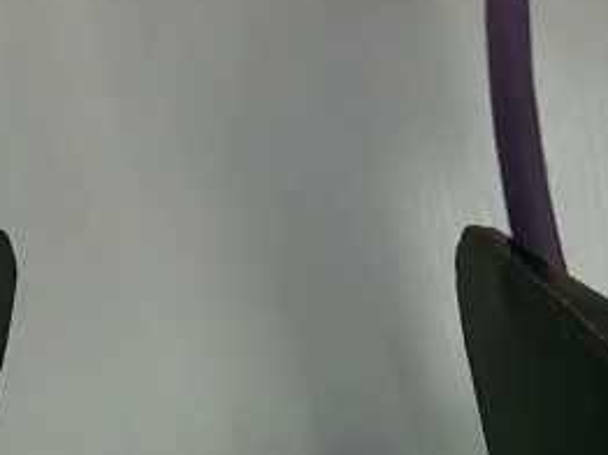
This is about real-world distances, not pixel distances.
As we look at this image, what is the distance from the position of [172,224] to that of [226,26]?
3.65 inches

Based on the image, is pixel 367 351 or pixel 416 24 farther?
pixel 367 351

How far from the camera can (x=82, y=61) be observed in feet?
1.32

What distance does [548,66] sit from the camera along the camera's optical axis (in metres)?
0.38

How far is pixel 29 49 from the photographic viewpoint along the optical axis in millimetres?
405

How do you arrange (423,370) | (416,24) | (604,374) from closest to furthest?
1. (604,374)
2. (416,24)
3. (423,370)

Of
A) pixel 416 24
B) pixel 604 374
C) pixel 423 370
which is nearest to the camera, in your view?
pixel 604 374

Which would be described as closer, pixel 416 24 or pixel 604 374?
pixel 604 374

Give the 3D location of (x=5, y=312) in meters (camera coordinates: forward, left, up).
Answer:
(0.146, 0.049, -0.014)

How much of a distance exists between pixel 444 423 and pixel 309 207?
112 mm

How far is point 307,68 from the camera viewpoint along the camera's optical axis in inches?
15.47

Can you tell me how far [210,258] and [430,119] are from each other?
0.12 meters

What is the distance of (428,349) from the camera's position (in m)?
0.41

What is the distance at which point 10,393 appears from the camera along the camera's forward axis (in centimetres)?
43.8

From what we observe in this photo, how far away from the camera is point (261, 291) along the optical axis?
1.359 feet

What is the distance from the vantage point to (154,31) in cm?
39.7

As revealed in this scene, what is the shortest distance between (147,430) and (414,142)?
0.18 m

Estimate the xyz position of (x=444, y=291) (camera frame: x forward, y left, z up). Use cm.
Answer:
(40.5, -6.0, -2.7)

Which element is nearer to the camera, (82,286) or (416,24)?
(416,24)

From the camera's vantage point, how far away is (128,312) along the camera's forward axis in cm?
42.3

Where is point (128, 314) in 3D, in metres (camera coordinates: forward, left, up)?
(0.423, 0.082, -0.040)

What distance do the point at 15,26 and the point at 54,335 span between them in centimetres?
14.7

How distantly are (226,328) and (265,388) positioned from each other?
0.03m
